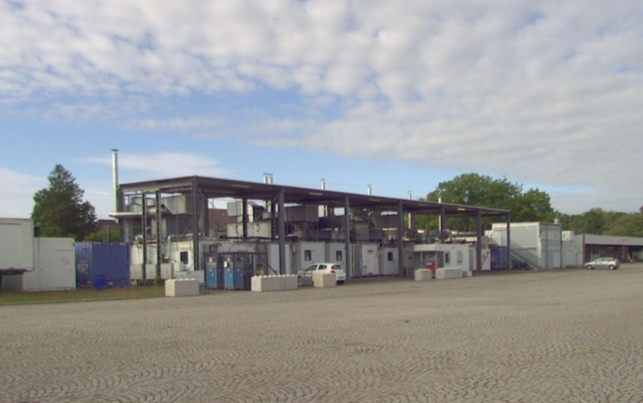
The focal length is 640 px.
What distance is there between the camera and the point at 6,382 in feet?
30.6

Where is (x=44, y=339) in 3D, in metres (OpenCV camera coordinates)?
(-6.41, 3.08, 14.34)

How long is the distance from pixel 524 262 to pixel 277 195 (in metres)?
45.7

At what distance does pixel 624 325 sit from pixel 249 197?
3628cm

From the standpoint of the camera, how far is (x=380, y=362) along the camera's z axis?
10.1 m

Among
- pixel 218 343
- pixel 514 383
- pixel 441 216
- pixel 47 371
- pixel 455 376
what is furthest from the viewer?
pixel 441 216

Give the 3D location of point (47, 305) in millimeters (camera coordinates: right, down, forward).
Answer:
(-12407, 4540, 28272)

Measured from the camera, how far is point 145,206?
43.2 m

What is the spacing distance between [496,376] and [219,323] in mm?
9419

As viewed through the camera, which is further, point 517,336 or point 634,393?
point 517,336

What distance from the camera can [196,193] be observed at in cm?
3970

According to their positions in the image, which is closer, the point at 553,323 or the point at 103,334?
the point at 553,323

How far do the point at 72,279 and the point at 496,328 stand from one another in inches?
1092

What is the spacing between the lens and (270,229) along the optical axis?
53019 mm

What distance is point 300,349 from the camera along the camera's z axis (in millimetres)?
11760

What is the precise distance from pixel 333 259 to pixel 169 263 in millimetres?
16021

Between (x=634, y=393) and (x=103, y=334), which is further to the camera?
(x=103, y=334)

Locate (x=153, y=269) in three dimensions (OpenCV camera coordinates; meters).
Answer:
(-11.14, 4.32, 41.81)

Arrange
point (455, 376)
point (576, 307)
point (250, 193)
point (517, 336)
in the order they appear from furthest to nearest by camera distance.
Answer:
point (250, 193) → point (576, 307) → point (517, 336) → point (455, 376)

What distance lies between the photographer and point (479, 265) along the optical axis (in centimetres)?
6934

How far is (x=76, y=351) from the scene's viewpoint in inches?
491

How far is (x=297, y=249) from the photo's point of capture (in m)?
50.2

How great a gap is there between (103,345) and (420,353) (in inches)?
265
